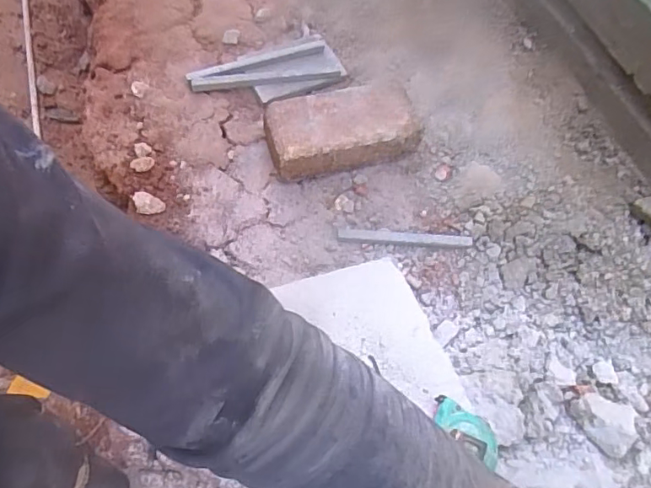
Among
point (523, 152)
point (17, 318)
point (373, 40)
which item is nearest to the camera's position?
point (17, 318)

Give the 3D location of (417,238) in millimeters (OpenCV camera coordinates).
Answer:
(125, -8, 726)

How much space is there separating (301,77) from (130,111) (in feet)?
0.867

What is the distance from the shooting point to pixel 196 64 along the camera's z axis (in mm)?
805

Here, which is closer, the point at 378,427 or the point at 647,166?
the point at 378,427

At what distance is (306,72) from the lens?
0.805m

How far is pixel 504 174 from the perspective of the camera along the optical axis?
2.533 feet

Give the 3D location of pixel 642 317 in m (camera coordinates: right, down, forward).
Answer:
(0.391, 0.091, 0.671)

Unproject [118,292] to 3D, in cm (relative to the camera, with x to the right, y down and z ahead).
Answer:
(-7.4, 1.7, 18.1)

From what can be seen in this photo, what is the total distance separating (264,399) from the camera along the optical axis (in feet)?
0.757

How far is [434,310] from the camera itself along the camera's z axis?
0.681 metres

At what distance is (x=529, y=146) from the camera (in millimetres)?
797

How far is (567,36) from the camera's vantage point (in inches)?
32.91

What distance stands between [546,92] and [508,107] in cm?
6.7

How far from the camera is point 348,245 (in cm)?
71.4

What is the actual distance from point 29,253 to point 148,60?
0.727 m

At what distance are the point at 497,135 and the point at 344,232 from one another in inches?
11.32

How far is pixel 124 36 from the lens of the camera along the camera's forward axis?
0.811m

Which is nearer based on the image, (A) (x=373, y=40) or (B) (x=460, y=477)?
(B) (x=460, y=477)

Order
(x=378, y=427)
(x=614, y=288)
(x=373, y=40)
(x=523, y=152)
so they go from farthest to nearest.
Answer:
(x=373, y=40) > (x=523, y=152) > (x=614, y=288) > (x=378, y=427)

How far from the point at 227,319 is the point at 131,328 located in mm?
47

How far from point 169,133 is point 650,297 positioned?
2.234ft
